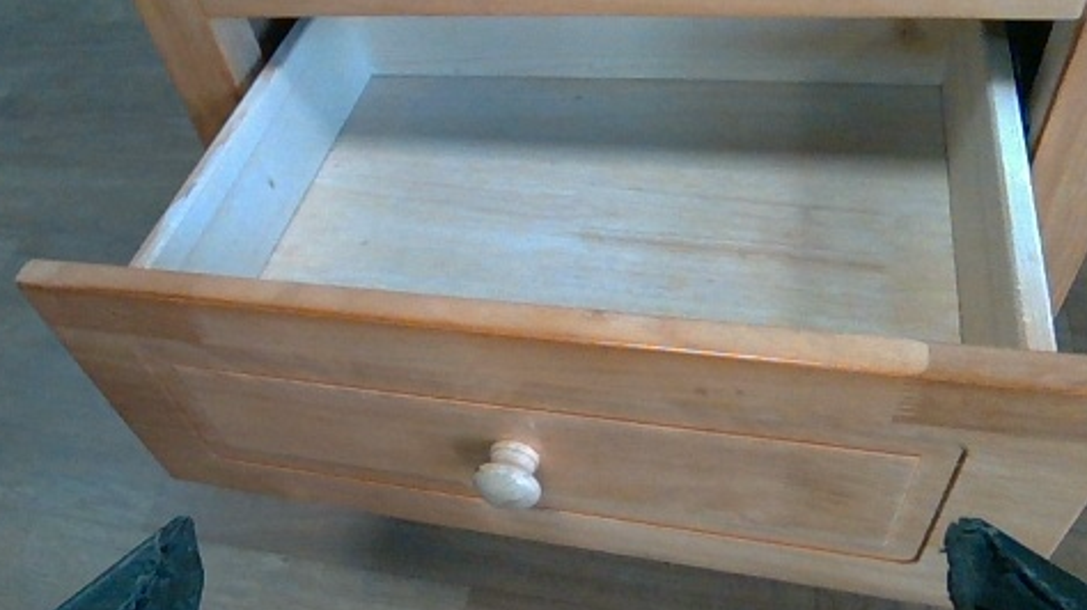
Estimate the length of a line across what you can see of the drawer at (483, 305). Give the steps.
Physical size ≈ 36.0 cm
Opposite edges: (32, 301), (1048, 312)
Apparent size = sqrt((1048 - 32)^2 + (312 - 301)^2) = 1016 px
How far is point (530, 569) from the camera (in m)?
0.68
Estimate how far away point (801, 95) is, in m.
0.50
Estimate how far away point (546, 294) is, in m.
0.44
